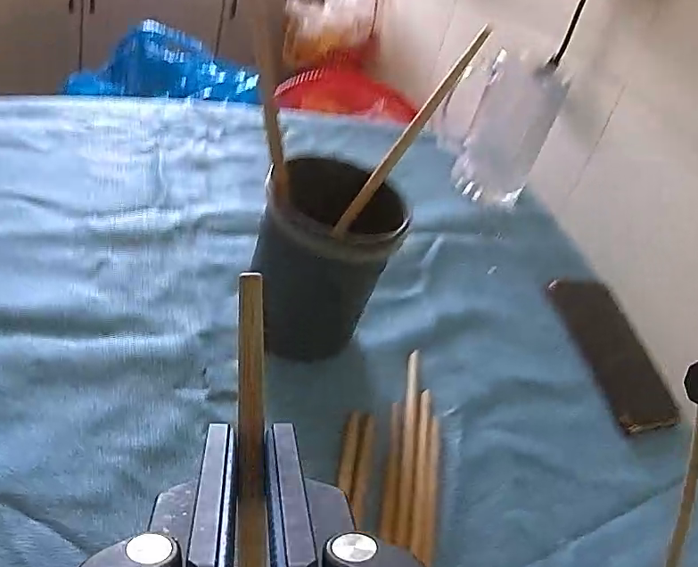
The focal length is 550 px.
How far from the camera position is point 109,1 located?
1.157 metres

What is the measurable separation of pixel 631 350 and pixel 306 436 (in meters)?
0.315

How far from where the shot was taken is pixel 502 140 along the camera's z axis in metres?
0.536

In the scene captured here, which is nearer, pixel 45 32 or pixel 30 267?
pixel 30 267

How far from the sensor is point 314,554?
7.3 cm

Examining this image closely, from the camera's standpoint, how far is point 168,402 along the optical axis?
28.6 centimetres

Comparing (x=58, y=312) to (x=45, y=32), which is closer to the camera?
(x=58, y=312)

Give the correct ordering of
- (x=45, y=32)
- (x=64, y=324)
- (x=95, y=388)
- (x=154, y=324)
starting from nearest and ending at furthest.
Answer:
(x=95, y=388) → (x=64, y=324) → (x=154, y=324) → (x=45, y=32)

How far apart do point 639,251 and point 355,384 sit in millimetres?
474

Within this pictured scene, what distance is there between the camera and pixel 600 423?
380mm

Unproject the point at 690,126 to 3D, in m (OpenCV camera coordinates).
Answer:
(0.408, -0.181, 0.535)

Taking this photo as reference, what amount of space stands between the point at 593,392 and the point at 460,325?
0.412 ft

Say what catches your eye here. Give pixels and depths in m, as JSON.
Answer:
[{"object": "blue cloth", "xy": [6, 283], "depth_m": 0.304}]

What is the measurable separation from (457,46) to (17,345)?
0.929 meters

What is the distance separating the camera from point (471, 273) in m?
0.464

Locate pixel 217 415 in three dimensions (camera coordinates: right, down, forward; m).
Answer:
(-0.072, 0.073, 0.290)

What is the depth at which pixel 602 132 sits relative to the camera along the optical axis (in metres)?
0.666

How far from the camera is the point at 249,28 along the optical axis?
4.399 feet
